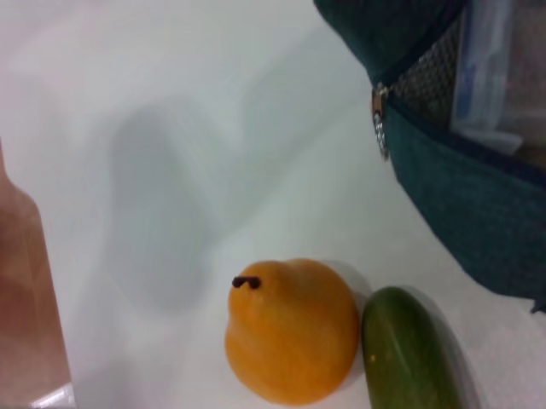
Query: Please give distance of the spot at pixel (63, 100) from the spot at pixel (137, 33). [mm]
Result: 88 mm.
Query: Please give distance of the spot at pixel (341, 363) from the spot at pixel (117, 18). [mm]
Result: 376 mm.
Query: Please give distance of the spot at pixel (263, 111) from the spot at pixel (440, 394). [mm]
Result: 233 mm.
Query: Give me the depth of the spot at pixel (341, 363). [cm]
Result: 26.1 cm.
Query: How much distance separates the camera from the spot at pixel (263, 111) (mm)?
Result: 387 mm.
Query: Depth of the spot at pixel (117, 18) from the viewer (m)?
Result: 0.476 m.
